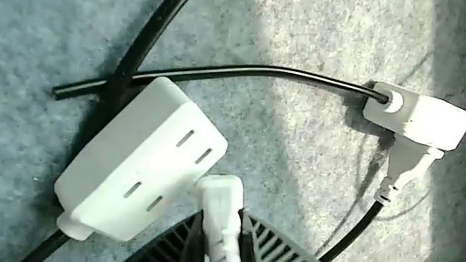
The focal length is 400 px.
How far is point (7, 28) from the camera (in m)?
0.105
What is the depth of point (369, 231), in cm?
24.6
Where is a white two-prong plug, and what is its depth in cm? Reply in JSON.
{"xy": [219, 205], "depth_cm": 12.5}
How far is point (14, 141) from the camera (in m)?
0.117
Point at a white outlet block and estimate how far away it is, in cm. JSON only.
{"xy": [132, 165], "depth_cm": 11.9}
